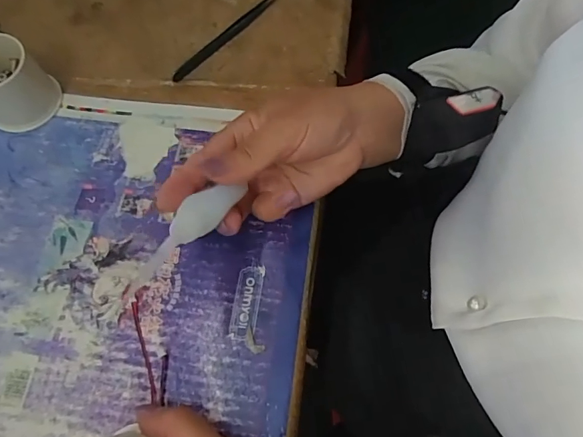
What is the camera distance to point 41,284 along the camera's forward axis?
0.289 metres

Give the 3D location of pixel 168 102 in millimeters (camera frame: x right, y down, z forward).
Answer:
(-99, -94, 337)

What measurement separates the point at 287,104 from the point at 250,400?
18.0 centimetres

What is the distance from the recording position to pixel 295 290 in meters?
0.286

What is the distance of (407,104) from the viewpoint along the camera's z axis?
0.946 feet

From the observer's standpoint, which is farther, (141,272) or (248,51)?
(248,51)

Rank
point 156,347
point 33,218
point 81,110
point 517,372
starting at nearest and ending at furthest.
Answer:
point 517,372, point 156,347, point 33,218, point 81,110

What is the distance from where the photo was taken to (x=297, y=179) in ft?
0.923

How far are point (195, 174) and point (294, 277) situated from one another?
100mm

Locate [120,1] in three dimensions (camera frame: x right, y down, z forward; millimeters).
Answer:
(-158, -200, 381)

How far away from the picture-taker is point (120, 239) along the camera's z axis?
0.299 m

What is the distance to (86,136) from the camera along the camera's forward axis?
0.328 metres

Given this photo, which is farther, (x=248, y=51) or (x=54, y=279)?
(x=248, y=51)

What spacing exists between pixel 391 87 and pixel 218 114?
0.435 feet

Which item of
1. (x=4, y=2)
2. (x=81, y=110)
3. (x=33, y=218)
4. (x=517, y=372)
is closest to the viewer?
(x=517, y=372)

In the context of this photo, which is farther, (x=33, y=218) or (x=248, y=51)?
(x=248, y=51)

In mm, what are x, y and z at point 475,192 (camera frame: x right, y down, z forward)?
(114, -17, 268)

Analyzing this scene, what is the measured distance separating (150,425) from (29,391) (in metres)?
0.087

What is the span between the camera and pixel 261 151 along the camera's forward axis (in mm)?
244

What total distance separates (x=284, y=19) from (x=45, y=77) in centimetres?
20.3

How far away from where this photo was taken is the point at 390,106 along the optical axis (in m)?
0.287

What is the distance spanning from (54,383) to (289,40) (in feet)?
0.990

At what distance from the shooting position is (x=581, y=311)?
0.184 m
